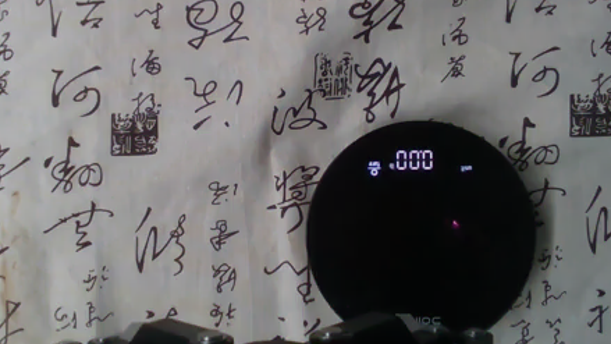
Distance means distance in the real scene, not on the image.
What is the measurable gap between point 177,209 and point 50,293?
0.100 m

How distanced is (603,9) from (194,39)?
0.273m

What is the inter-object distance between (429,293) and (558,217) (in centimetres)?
10.6

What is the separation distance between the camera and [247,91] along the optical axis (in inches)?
16.14

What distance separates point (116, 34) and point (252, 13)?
0.092 meters

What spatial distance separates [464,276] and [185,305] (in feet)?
0.603

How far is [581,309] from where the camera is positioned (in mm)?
438

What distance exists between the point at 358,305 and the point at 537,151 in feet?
0.519

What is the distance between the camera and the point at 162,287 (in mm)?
422

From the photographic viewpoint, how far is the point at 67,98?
411 millimetres

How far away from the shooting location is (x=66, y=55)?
409 millimetres

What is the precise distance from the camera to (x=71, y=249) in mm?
416

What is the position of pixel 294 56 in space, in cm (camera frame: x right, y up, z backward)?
(-0.7, 7.6, -40.7)

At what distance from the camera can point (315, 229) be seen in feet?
1.331

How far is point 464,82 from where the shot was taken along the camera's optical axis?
422 mm

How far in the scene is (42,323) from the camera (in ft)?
1.369

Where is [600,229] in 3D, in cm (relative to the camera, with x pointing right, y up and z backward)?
(19.9, -3.8, -43.6)

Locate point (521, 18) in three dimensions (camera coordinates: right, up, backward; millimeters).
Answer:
(145, 103, -426)
